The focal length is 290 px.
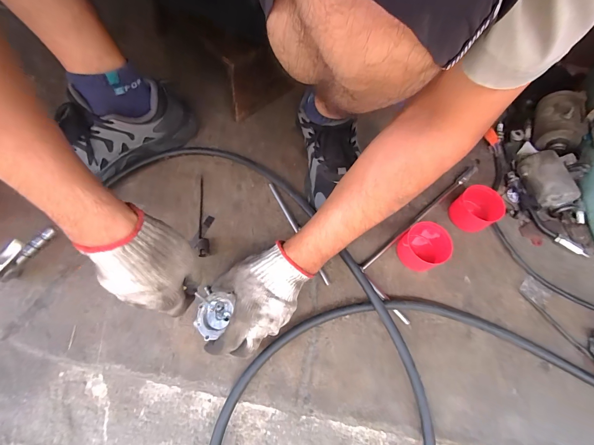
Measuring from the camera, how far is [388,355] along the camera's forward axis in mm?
412

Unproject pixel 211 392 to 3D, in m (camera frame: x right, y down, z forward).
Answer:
(-0.111, 0.221, 0.381)

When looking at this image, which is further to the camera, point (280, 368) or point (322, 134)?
point (322, 134)

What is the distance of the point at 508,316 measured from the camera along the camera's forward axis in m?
0.45

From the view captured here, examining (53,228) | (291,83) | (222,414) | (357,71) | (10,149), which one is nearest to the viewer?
(357,71)

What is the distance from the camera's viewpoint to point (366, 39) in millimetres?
136

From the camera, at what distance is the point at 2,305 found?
1.346ft

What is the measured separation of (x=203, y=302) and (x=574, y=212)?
0.64m

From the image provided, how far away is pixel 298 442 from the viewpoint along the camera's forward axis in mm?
371

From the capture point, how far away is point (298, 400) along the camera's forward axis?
383 millimetres

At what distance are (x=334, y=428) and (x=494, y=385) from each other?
0.763 ft

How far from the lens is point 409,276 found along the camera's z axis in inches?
18.10

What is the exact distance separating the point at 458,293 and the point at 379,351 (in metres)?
0.16

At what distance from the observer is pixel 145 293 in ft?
0.92

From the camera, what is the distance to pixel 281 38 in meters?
0.19

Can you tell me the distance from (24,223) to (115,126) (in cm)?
21.4

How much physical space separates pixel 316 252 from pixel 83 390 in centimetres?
35.8

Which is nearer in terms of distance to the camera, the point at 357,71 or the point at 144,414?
the point at 357,71

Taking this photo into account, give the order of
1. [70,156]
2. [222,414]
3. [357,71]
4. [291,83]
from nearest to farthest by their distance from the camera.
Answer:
[357,71] → [70,156] → [222,414] → [291,83]

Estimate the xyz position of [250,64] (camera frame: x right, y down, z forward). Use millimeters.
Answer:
(-80, -271, 505)

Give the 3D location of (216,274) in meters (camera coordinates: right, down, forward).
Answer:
(-0.123, 0.078, 0.446)

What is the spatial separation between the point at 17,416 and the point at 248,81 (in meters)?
0.59

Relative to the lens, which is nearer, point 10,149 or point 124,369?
point 10,149
